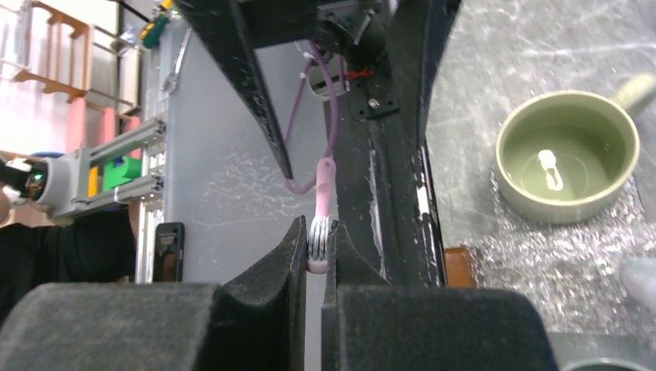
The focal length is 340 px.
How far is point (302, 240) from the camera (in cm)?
11.4
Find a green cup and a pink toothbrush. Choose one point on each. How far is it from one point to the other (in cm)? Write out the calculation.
Green cup: at (568, 141), depth ~ 32.0 cm
Pink toothbrush: at (322, 222), depth ~ 13.9 cm
Difference in the image plane ~ 23.7 cm
Depth difference = 32.0 - 13.9 = 18.1 cm
Straight-line distance = sqrt(difference in the image plane**2 + depth difference**2) = sqrt(23.7**2 + 18.1**2) = 29.8 cm
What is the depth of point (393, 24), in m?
0.181
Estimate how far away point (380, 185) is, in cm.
42.0
